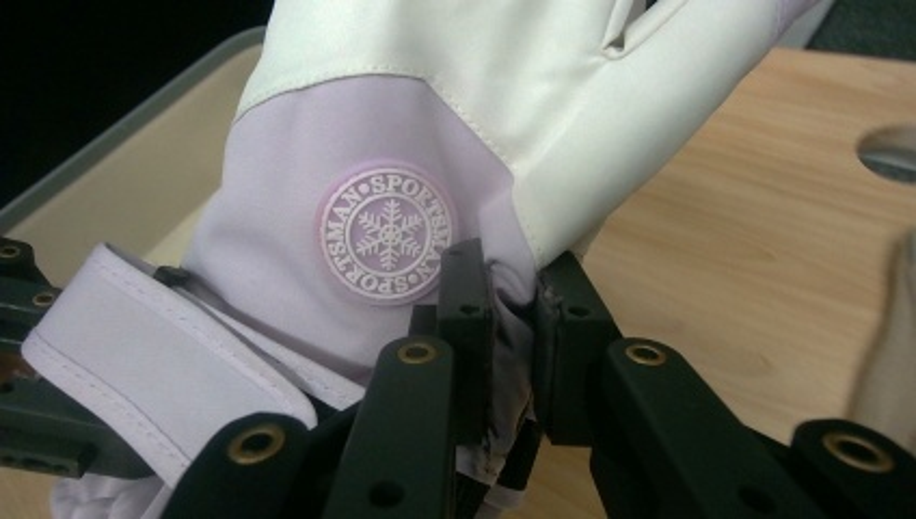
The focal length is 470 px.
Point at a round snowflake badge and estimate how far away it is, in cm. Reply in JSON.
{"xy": [385, 217], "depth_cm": 9.5}
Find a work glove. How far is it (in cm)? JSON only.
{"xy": [450, 122], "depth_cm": 9.7}
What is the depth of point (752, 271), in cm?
25.4
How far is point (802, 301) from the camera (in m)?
0.239
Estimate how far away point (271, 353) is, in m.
0.089
